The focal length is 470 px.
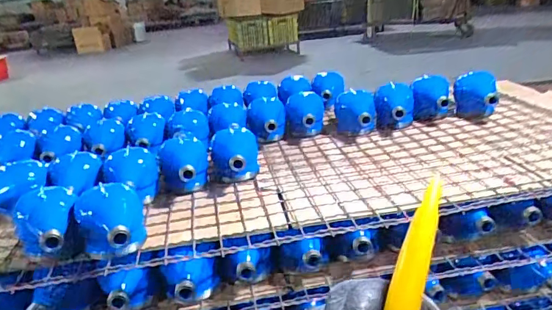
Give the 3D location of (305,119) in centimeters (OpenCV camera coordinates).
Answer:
(6.6, -7.8, 104.0)

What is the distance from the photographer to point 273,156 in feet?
3.281

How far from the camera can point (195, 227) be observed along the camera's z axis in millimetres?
707

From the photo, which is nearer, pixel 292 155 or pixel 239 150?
pixel 239 150

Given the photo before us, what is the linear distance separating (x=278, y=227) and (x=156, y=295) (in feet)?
0.679

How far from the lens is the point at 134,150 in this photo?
0.817 meters

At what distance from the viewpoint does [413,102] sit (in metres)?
1.049

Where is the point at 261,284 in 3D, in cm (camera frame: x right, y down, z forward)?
(-2.3, 19.9, 72.3)

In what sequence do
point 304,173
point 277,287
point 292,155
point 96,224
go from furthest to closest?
point 292,155
point 304,173
point 277,287
point 96,224

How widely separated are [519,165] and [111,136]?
0.800 meters

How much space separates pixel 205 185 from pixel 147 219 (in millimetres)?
135

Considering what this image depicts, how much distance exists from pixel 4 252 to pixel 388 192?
0.586 m

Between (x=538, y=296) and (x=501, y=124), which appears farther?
(x=501, y=124)

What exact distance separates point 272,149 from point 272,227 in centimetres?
38.7

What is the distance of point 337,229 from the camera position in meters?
0.643

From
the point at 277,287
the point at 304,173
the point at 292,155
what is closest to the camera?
the point at 277,287

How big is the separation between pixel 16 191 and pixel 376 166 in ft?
2.040

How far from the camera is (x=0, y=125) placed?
3.713 ft

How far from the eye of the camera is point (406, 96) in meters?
1.053

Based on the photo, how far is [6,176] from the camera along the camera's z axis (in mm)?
770

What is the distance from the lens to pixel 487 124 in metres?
1.001

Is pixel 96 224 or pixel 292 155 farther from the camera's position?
pixel 292 155

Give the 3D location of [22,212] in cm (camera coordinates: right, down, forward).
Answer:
(-34.9, 7.9, 64.6)
